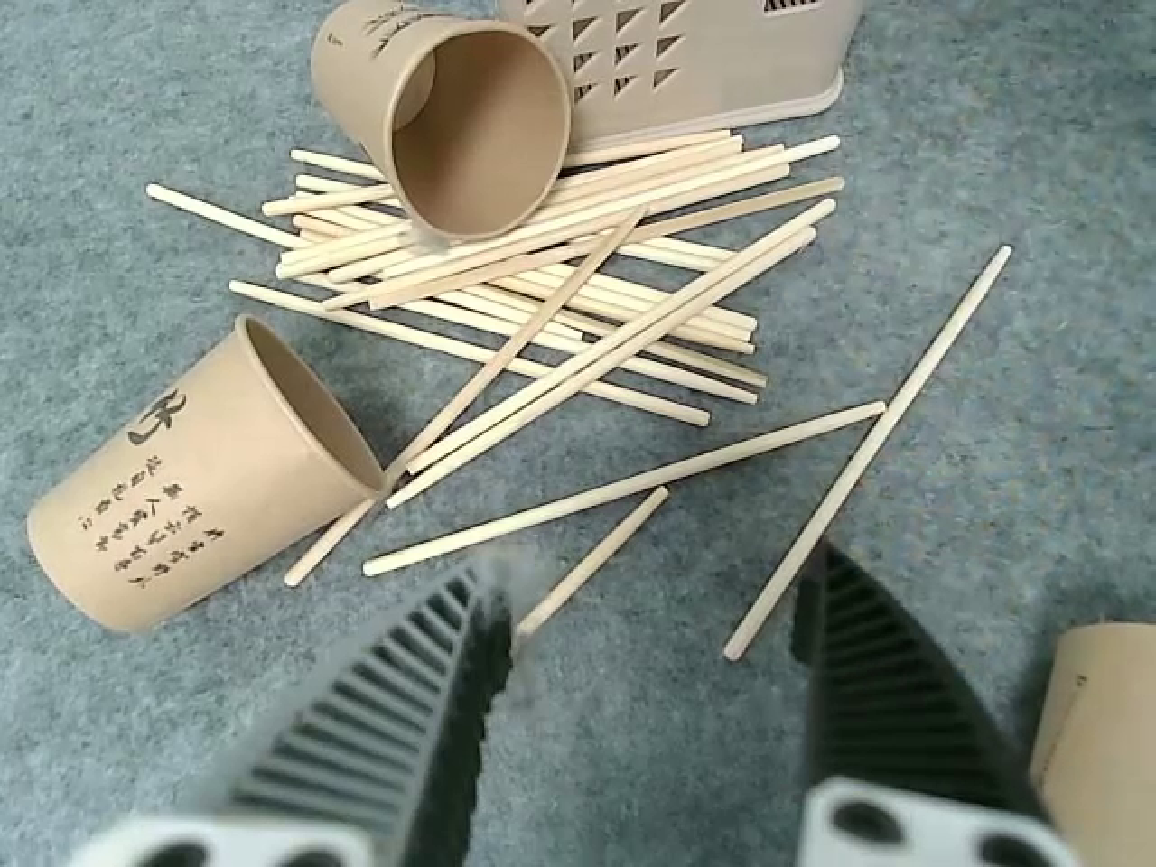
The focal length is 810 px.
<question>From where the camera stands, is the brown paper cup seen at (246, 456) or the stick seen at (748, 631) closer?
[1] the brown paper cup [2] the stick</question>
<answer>1</answer>
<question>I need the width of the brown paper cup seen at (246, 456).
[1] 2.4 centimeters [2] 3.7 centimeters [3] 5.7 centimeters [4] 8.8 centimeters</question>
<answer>3</answer>
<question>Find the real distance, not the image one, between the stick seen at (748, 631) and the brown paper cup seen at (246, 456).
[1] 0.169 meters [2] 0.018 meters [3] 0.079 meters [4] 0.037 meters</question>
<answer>1</answer>
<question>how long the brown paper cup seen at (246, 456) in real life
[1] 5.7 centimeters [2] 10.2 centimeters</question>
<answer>2</answer>
